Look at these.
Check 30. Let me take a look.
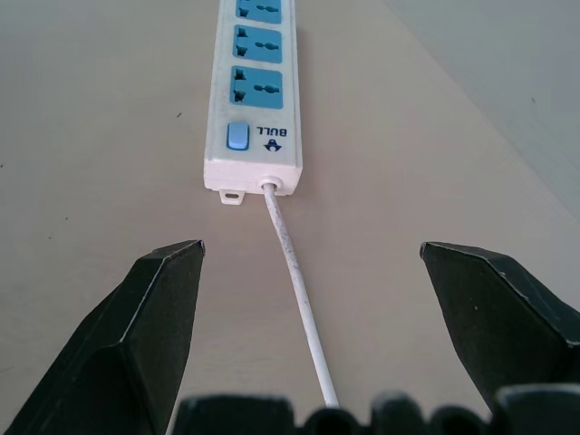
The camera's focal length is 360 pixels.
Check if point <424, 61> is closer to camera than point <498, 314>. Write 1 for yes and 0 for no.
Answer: 0
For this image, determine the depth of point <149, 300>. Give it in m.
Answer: Estimated at 0.066 m.
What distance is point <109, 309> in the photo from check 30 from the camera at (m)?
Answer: I'd estimate 0.064 m.
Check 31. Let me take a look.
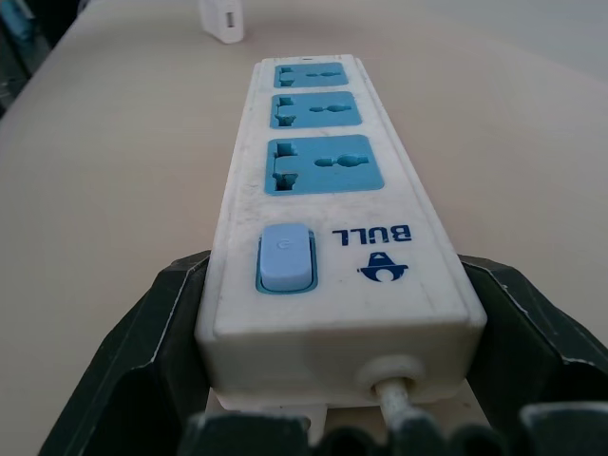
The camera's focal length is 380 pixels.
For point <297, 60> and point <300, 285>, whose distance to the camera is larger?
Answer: That would be point <297, 60>.
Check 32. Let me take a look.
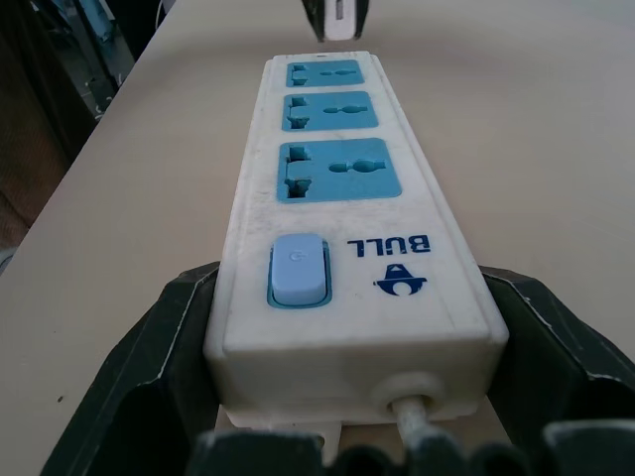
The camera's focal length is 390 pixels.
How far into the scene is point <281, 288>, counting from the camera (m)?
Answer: The depth is 0.073 m.
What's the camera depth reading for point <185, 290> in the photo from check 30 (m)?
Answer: That's 0.088 m.
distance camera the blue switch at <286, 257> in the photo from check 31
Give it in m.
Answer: 0.076 m from the camera.
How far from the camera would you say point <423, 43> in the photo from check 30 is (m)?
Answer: About 0.404 m.
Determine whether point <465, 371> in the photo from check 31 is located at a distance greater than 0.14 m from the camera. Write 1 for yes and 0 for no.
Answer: 0
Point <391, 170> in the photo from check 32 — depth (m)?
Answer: 0.109 m from the camera.
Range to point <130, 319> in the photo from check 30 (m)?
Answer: 0.062 m, roughly.
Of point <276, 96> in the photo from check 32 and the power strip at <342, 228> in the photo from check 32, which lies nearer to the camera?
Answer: the power strip at <342, 228> in the photo from check 32
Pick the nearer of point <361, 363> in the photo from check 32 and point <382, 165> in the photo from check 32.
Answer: Point <361, 363> in the photo from check 32.
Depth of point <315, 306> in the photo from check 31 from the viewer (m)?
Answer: It's about 0.071 m away.
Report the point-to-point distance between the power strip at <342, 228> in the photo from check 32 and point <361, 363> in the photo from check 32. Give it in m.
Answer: I get 0.031 m.
